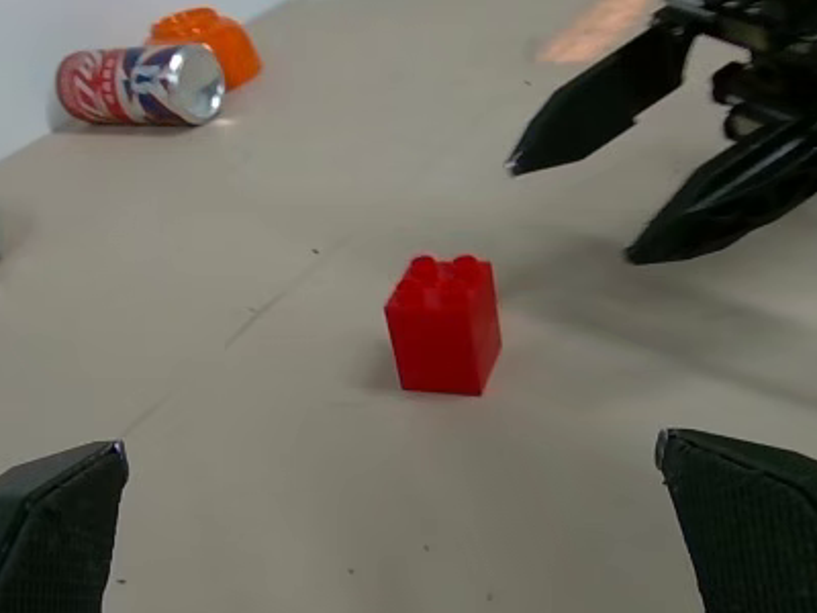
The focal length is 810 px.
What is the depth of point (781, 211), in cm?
24.5
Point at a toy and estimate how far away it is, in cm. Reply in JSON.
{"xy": [442, 317], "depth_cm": 26.6}
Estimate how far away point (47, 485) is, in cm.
7.9
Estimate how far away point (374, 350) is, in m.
0.32
